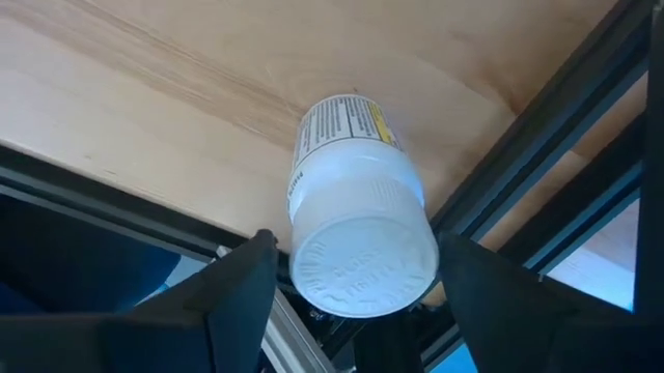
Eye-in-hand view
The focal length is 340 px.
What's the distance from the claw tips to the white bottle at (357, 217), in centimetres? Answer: Estimated at 2.8 cm.
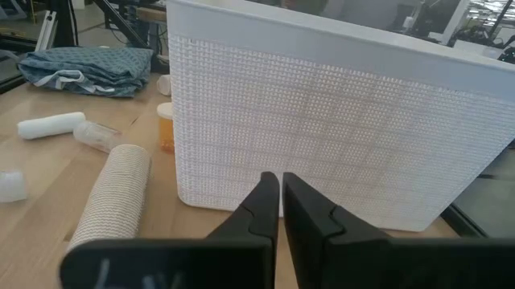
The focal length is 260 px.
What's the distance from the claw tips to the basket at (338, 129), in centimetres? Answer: Estimated at 14.0 cm.
